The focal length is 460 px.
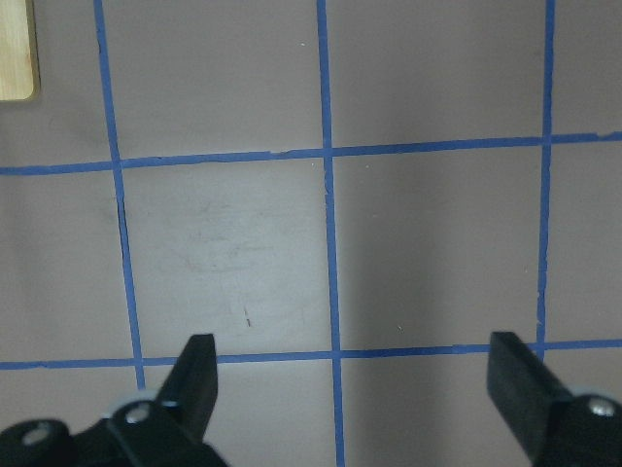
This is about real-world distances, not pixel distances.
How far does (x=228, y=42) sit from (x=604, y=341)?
1.767 feet

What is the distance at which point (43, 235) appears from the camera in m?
0.521

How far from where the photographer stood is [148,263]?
523mm

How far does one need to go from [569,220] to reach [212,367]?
481 mm

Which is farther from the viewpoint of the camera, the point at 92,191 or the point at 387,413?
the point at 387,413

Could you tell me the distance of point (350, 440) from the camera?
1.810 feet

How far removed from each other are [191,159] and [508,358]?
0.438 m

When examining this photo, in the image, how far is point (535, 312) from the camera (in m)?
0.521

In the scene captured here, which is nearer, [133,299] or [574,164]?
[574,164]

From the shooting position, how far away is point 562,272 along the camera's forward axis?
1.682 feet

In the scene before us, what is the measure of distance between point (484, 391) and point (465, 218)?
8.23 inches

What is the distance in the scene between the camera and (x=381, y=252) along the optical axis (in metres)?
0.514

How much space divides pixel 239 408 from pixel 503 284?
13.52 inches

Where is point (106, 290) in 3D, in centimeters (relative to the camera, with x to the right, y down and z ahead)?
(-24.7, 6.8, 52.9)

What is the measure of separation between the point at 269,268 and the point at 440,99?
0.263m

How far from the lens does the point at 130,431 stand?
0.305 feet

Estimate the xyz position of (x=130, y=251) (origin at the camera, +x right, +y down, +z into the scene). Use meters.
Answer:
(-0.216, 0.022, 0.521)

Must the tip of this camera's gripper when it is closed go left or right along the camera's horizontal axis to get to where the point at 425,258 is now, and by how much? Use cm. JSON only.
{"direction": "right", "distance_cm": 10.9}

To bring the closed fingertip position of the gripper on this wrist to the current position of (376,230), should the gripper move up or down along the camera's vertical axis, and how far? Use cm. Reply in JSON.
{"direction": "up", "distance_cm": 4.1}

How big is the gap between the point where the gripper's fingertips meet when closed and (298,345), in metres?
0.388

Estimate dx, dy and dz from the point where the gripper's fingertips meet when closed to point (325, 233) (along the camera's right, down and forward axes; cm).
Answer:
(-0.4, -3.6, 35.3)

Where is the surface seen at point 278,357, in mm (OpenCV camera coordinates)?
(-48, 148, 537)

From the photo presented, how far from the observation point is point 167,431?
0.306 ft

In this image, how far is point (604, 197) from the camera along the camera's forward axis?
498mm

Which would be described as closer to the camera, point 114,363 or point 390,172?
point 390,172
